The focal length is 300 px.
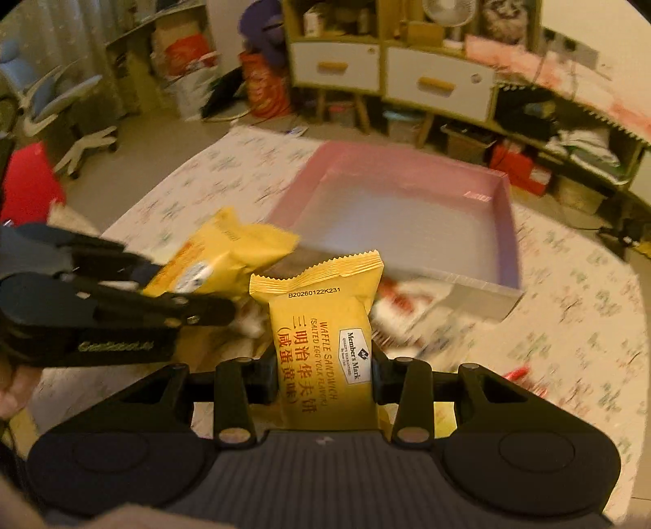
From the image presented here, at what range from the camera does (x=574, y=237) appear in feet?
1.047

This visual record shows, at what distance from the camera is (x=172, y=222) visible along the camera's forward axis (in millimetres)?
389

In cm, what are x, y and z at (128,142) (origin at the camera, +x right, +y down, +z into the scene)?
(-122.8, -84.9, 148.2)

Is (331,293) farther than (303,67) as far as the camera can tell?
No

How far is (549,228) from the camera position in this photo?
332mm

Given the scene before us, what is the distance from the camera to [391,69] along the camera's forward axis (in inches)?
33.26

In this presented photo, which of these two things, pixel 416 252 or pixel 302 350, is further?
pixel 416 252

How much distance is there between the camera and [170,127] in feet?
4.889

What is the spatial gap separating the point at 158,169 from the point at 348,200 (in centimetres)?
119.0

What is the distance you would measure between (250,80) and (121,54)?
4.651 feet

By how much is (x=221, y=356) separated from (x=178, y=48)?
1697mm

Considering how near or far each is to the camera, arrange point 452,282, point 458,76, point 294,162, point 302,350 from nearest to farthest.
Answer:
point 302,350
point 452,282
point 294,162
point 458,76

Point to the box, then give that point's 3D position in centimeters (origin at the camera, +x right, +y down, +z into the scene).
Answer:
[407, 212], at (10.4, -8.0, 36.1)

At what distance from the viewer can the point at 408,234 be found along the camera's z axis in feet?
1.105

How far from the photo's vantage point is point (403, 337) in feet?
0.711

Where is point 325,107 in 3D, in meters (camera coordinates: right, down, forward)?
(0.011, -0.725, 1.153)

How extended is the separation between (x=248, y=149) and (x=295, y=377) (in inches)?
18.93

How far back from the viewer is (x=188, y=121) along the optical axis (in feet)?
4.850
